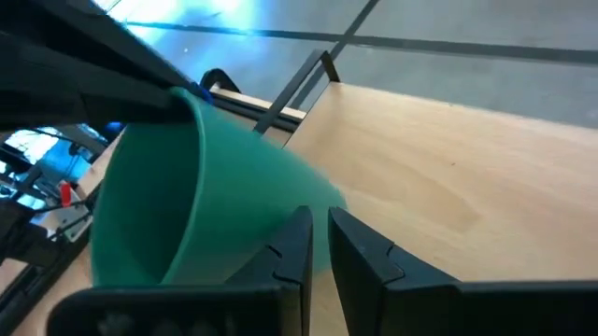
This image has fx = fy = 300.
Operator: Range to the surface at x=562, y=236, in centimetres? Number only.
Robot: 13.9
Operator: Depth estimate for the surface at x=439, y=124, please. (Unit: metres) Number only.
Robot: 0.195
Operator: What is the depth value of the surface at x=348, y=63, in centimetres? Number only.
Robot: 171.8
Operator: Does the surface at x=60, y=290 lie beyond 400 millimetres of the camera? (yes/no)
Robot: Yes.
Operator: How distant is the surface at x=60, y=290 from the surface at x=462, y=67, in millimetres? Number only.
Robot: 1589
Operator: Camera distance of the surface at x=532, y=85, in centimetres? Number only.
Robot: 119.7
